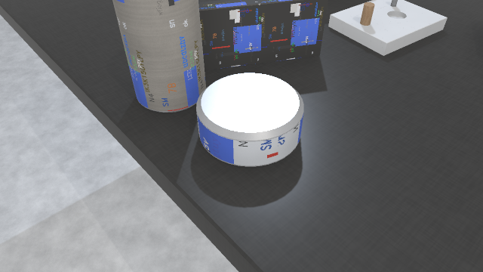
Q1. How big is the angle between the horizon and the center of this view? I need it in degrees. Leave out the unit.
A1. 42

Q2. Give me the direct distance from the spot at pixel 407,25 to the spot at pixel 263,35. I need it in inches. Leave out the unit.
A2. 6.9

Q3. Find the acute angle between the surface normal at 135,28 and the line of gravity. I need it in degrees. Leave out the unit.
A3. 90

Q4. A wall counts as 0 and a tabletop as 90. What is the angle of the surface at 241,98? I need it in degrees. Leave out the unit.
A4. 90

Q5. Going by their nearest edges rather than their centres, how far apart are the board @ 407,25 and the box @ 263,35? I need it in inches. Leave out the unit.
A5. 2.0

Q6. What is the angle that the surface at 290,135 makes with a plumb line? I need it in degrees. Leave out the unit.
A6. 0

